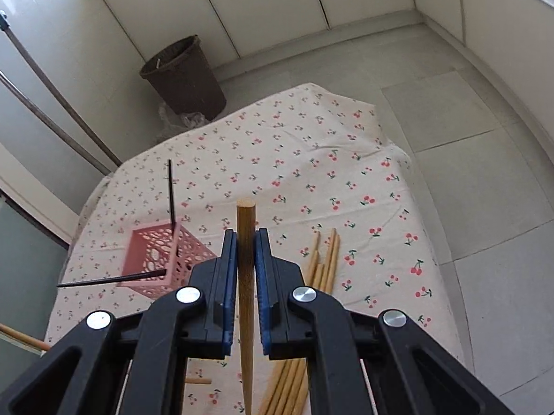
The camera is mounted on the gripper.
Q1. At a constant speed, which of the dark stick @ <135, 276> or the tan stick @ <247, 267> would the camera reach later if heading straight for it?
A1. the dark stick

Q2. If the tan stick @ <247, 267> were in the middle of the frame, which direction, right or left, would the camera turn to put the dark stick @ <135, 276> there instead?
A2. left

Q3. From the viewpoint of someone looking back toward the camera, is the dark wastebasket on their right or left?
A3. right

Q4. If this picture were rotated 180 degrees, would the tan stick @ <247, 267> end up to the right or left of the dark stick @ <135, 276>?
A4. left

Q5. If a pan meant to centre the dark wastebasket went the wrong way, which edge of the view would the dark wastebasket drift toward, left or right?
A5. left

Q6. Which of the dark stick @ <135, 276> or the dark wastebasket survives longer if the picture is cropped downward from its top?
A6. the dark stick

